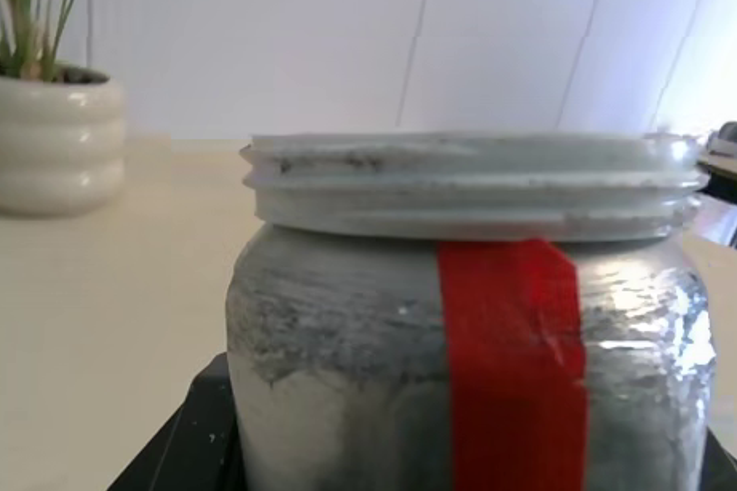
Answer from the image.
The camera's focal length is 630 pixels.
Quick question, how long is the lid near column 558, row 186?
Answer:
Measured end to end, the lid near column 558, row 186 is approximately 4.3 cm.
